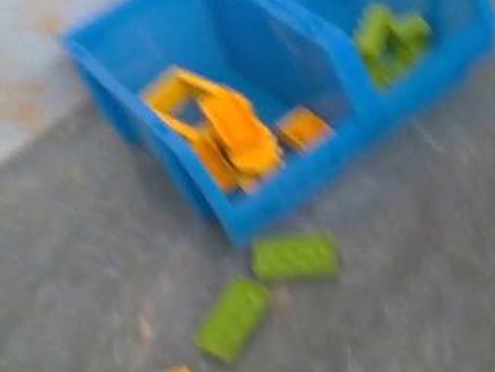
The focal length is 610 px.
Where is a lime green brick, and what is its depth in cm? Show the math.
Position in the image: (240, 308)
Edges: (210, 355), (257, 282)
Size in pixels = √((257 - 210)² + (355 - 282)²) = 87 px
True size ≈ 6.8 cm
Depth = focal length · true size / size in pixels = 610 · 6.8 / 87 = 47.7 cm
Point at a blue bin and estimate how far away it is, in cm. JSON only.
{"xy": [257, 13], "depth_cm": 52.6}
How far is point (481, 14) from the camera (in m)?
0.531
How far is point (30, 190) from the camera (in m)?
0.599
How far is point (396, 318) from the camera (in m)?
0.462
